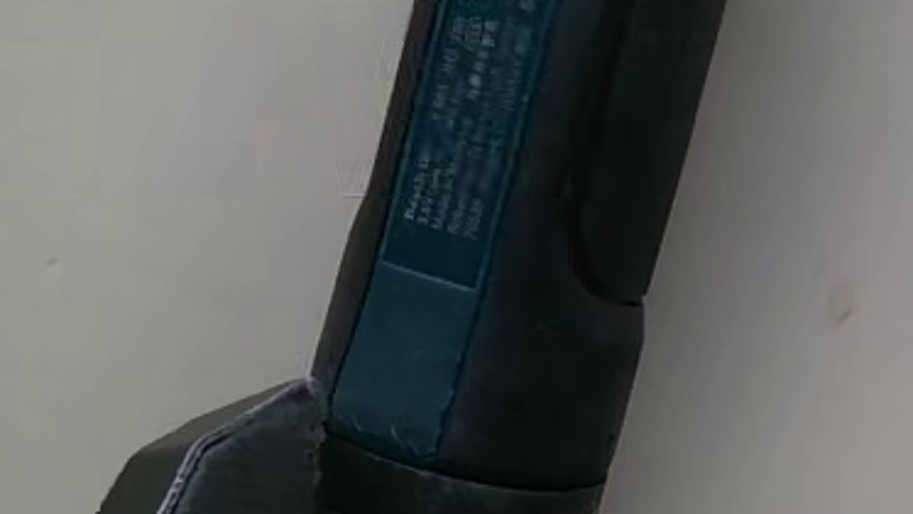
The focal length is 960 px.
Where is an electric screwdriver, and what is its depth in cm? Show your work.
Location: (480, 346)
Edge pixels: (358, 219), (641, 295)
Span in pixels = √((641 − 358)² + (295 − 219)²) = 293 px
Real span ≈ 3.4 cm
Depth = focal length × real span ÷ span in pixels = 960 × 3.4 ÷ 293 = 11.1 cm
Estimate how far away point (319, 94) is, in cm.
12.8
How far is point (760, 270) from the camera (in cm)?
12.8
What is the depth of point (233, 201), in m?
0.130
